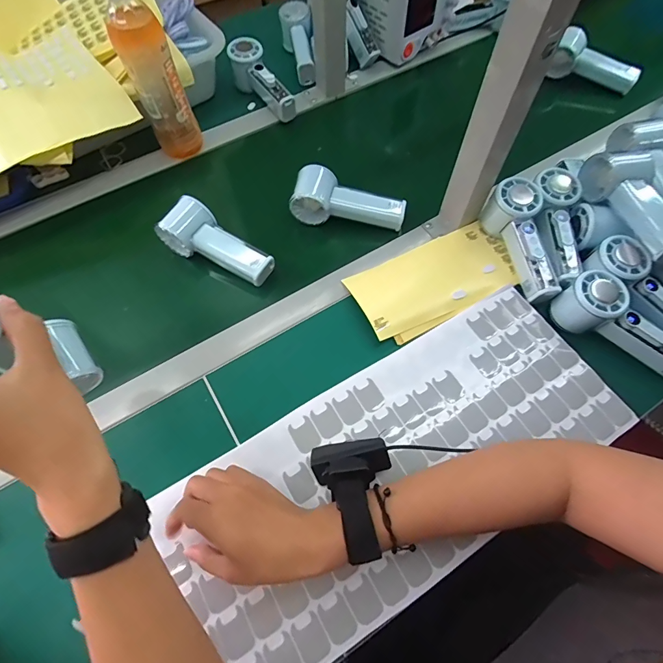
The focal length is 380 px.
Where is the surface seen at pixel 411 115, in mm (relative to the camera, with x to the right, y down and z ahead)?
(168, -453, 801)

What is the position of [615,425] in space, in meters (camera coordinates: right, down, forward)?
(0.297, 0.098, 0.400)

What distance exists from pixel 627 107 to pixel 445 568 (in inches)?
32.64

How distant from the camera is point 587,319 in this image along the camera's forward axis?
42.1cm

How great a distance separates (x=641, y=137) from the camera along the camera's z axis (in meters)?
0.557

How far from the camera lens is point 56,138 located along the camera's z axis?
1.593 feet

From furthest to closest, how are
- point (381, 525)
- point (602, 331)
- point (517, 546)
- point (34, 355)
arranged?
point (602, 331), point (517, 546), point (381, 525), point (34, 355)

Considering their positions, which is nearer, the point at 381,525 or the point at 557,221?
the point at 381,525

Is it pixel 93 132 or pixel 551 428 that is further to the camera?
pixel 93 132

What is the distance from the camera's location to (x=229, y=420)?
0.419 metres

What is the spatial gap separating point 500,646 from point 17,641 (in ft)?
1.429

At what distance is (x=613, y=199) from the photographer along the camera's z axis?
46.0cm

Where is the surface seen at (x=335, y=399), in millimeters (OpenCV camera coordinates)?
(4, 72, 405)

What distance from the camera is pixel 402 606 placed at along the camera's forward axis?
1.081ft

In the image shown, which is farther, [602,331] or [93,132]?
[93,132]

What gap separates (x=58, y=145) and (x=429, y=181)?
707 millimetres

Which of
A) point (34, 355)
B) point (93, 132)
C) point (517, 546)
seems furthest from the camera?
point (93, 132)

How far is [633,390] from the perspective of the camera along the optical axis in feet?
1.503

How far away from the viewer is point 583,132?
739 mm

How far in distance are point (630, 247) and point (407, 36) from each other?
0.496 m

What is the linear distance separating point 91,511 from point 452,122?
32.84 inches

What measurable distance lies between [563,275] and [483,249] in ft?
0.330

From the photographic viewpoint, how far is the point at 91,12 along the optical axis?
0.564 meters
